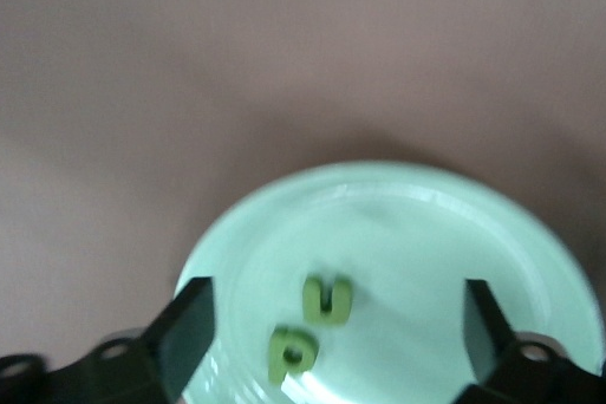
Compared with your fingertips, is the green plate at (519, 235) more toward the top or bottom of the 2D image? top
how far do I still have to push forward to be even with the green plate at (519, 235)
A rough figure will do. ~3 cm
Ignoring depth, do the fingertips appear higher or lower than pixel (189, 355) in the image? higher
